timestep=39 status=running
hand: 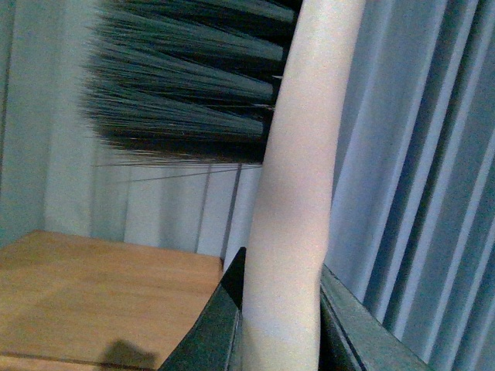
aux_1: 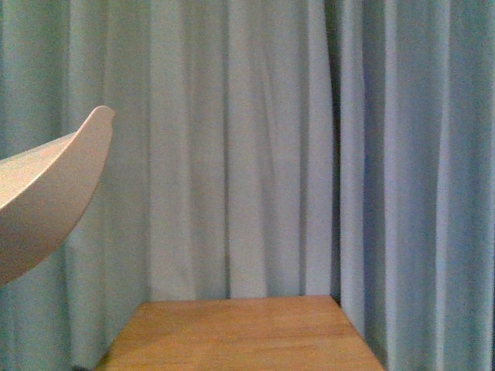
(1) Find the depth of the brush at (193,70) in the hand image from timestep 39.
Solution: Depth: 10.0 centimetres.
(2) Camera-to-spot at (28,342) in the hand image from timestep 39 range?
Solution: I'd say 41.8 centimetres.
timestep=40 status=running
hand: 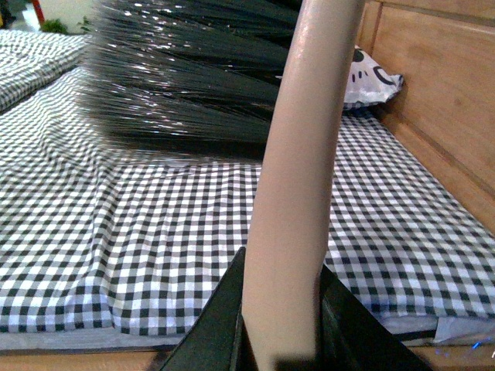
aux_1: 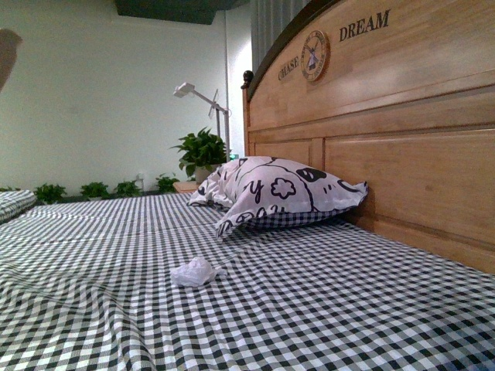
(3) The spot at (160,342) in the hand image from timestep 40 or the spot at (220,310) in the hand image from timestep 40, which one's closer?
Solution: The spot at (220,310) in the hand image from timestep 40 is the nearer one.
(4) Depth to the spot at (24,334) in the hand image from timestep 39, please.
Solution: About 42.9 centimetres from the camera.
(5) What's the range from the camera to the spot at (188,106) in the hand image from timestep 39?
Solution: The spot at (188,106) in the hand image from timestep 39 sits about 10.1 centimetres away.
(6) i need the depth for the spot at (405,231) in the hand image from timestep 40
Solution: Depth: 45.8 centimetres.
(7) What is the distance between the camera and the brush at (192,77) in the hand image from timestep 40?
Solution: The camera is 12.2 centimetres from the brush at (192,77) in the hand image from timestep 40.
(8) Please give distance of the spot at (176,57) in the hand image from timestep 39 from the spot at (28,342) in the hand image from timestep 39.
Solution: That's roughly 49.1 centimetres.
